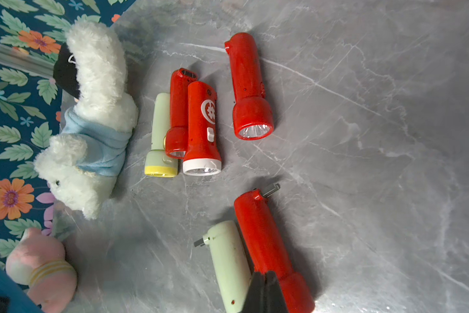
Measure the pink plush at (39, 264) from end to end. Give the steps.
Real size ≈ 15.9 cm
Opposite edges: (18, 243), (72, 297)
Size in the image = √((72 − 18)² + (297 − 243)²) = 76 px
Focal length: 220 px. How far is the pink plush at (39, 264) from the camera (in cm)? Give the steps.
Depth = focal length × real size / size in the image = 220 × 15.9 / 76 = 46.0 cm
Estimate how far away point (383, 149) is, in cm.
19.6
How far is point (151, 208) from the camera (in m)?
0.374
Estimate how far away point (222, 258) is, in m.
0.242
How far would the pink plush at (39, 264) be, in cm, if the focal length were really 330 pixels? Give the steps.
Depth = focal length × real size / size in the image = 330 × 15.9 / 76 = 69.0 cm
